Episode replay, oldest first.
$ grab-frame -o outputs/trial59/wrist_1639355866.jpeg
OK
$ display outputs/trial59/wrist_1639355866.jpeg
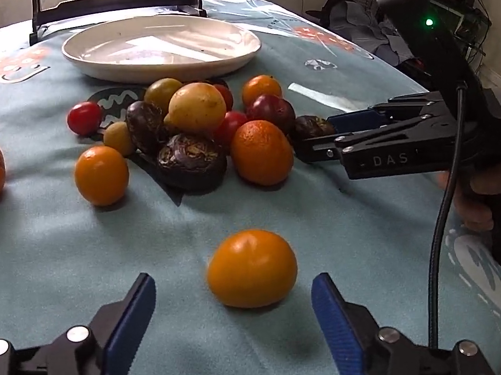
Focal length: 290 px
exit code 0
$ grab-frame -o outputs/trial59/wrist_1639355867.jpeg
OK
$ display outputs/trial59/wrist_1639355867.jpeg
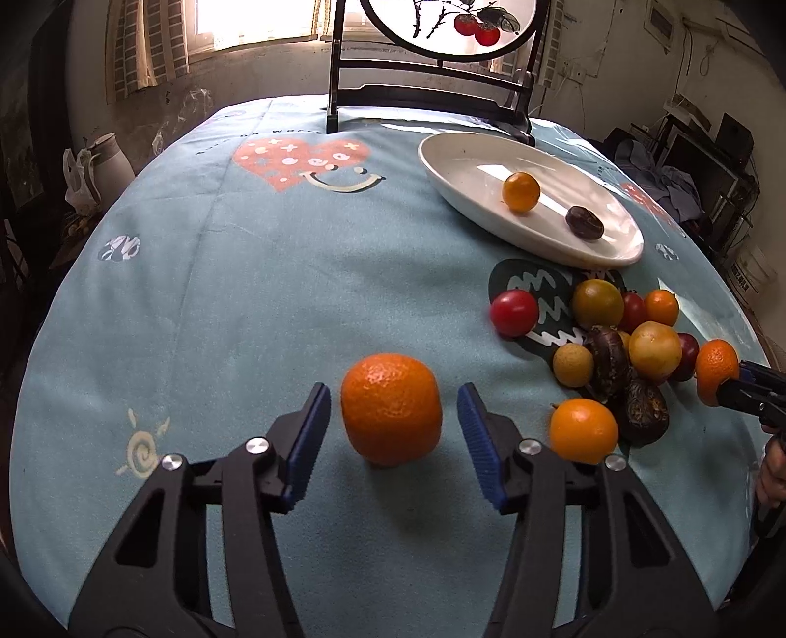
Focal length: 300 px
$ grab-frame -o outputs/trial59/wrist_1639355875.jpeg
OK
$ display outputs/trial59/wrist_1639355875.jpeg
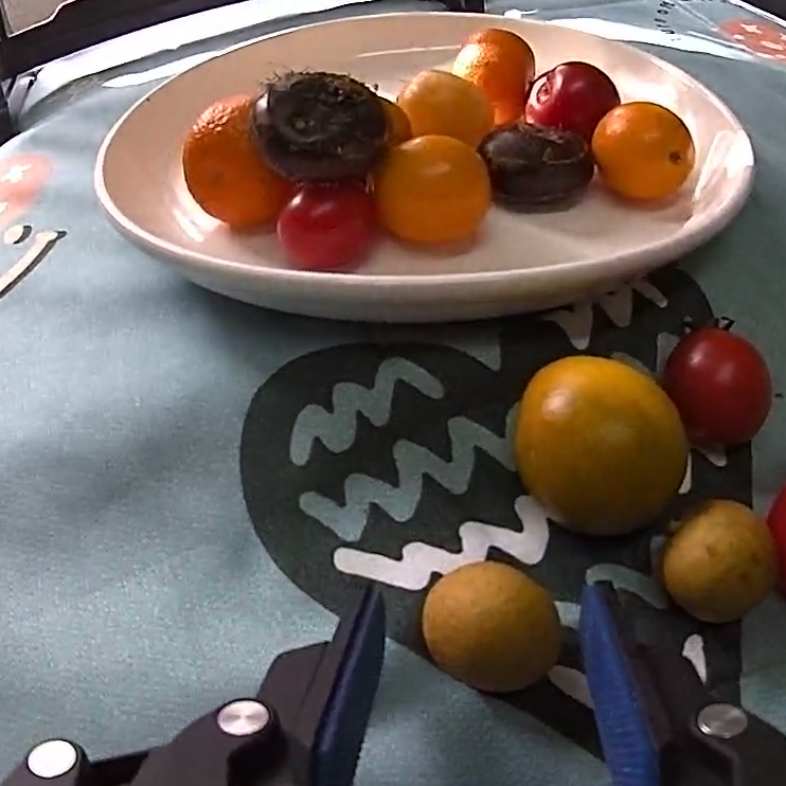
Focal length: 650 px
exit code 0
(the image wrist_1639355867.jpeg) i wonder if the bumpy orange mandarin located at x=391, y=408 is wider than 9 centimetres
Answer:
no
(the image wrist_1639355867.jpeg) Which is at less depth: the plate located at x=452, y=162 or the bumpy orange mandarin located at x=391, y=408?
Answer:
The nearer to the camera, of the plate located at x=452, y=162 and the bumpy orange mandarin located at x=391, y=408, is the bumpy orange mandarin.
